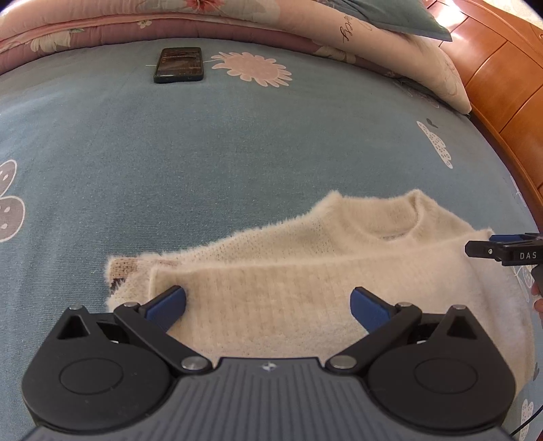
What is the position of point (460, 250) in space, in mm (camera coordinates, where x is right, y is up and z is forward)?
(222, -23, 233)

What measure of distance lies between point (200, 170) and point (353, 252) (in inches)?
6.32

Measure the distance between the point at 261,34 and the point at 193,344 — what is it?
1.928ft

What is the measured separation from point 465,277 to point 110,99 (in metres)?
0.487

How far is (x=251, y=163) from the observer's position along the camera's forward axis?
255mm

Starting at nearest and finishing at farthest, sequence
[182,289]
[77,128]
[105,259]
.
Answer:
1. [182,289]
2. [105,259]
3. [77,128]

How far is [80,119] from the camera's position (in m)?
0.234

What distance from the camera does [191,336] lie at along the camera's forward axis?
0.439 feet

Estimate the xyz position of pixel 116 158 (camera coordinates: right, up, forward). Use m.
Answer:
(-0.154, 0.073, 0.218)

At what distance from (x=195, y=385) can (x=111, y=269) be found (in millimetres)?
124

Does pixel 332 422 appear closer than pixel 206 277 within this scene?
Yes

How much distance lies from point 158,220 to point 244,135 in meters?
0.142

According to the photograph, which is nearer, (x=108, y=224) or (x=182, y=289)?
(x=182, y=289)

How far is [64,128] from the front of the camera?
0.726ft

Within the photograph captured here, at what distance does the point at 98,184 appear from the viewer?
0.199 metres

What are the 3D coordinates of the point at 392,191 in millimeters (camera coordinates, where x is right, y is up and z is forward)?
(156, 49, 293)

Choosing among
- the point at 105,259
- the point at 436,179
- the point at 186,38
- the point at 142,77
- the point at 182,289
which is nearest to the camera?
the point at 182,289

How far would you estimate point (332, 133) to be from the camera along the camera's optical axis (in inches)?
12.84

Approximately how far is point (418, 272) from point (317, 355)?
122 millimetres

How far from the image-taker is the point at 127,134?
0.237 m

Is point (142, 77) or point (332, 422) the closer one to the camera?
point (332, 422)

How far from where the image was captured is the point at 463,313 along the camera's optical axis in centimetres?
7.1

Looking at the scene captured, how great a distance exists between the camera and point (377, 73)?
578mm
